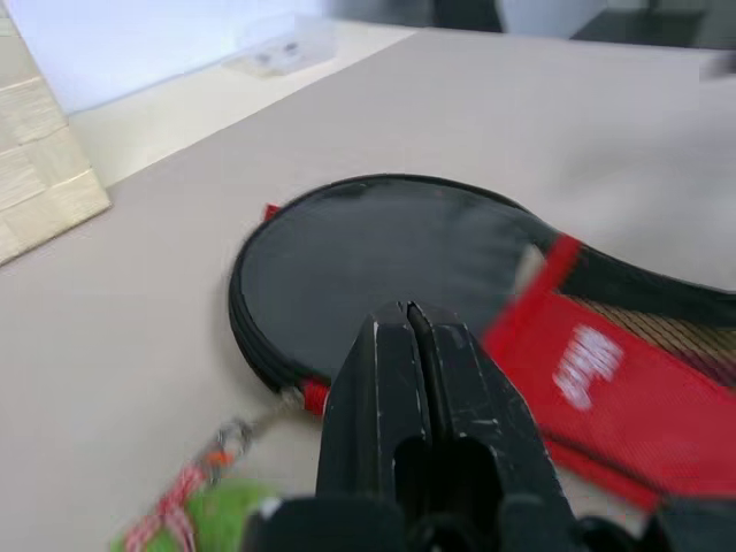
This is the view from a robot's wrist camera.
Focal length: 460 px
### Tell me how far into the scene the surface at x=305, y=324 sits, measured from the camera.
Approximately 0.216 m.

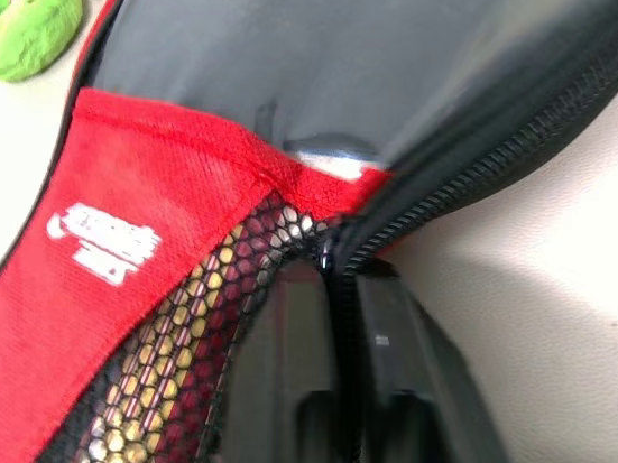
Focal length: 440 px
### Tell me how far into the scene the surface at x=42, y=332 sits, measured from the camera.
Approximately 0.106 m.

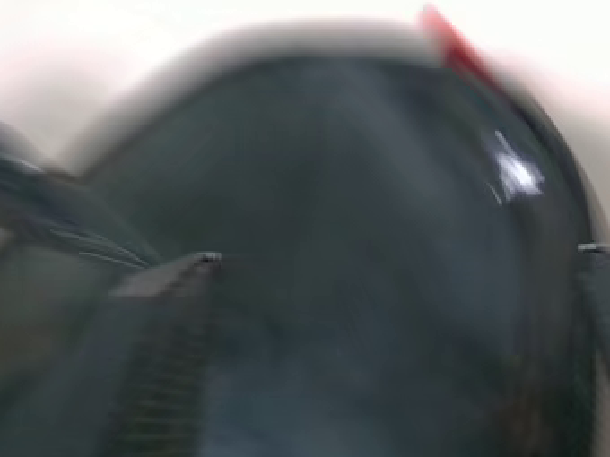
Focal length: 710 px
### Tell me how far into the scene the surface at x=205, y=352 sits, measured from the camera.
Approximately 0.108 m.

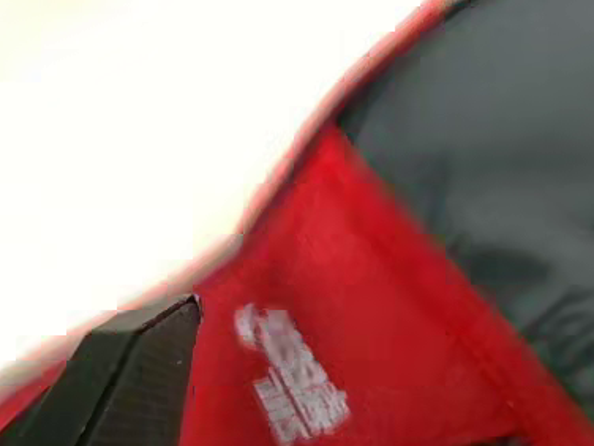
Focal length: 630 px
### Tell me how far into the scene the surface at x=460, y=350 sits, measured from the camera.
Approximately 0.129 m.

